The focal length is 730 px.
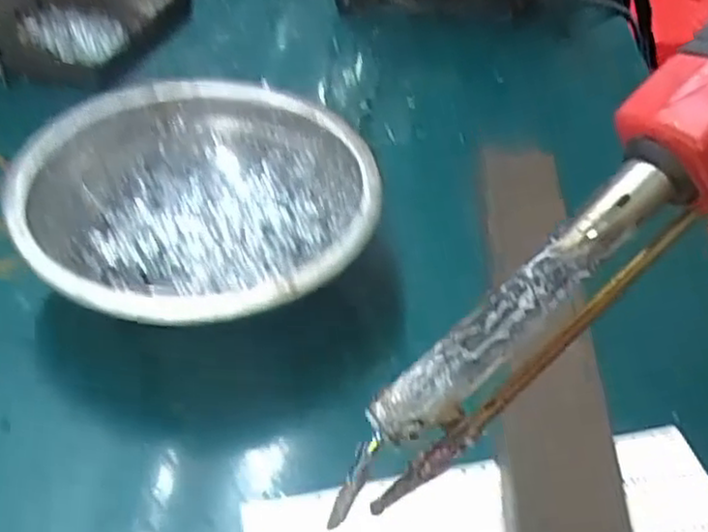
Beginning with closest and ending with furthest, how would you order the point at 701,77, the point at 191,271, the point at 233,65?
the point at 701,77 → the point at 191,271 → the point at 233,65

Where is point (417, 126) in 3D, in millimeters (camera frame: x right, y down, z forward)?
(32, -70, 368)

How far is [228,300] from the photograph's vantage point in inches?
8.75

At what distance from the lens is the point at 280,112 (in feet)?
1.004

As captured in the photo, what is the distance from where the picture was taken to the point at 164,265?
0.262 meters

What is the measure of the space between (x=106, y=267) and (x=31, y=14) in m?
0.209

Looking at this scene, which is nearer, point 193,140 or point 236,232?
point 236,232

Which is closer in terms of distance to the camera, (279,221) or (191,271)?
(191,271)

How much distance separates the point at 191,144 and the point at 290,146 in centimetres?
4.4

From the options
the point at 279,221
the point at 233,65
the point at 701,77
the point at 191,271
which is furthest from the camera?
the point at 233,65

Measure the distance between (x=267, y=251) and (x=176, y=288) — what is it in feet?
0.125

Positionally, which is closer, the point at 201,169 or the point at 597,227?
the point at 597,227

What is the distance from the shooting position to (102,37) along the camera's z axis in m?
0.396

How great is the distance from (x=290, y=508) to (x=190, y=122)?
172 mm

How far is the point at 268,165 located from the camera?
1.024 ft

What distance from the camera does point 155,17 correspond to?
0.419 m

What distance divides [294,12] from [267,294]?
0.270 m

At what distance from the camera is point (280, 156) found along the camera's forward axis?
309 millimetres

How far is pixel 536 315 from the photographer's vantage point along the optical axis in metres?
0.160

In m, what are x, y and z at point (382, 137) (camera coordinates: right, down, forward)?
(0.014, -0.063, 0.363)

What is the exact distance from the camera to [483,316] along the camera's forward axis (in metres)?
0.161

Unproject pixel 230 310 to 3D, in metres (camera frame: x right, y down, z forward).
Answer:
(-0.037, 0.013, 0.221)

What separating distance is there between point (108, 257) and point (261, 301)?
0.262 ft
